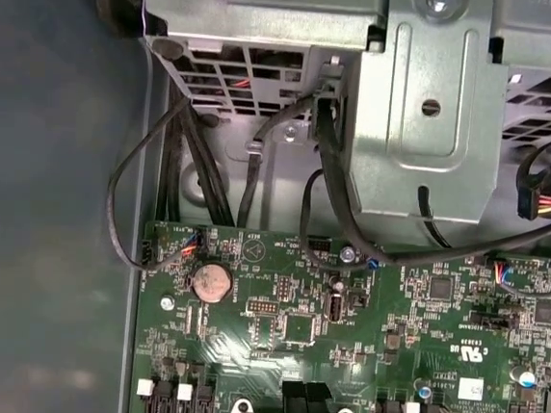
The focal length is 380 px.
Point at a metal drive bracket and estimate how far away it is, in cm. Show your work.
Pixel: (427, 98)
Endpoints: (349, 99), (502, 113)
Size in pixels = √((502 − 349)² + (113 − 99)²) = 154 px
Actual size ≈ 5.0 cm
Distance from the camera = focal length × actual size / size in pixels = 380 × 5.0 / 154 = 12.3 cm
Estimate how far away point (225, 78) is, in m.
0.161
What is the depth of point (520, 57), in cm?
12.4
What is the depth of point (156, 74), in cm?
20.0
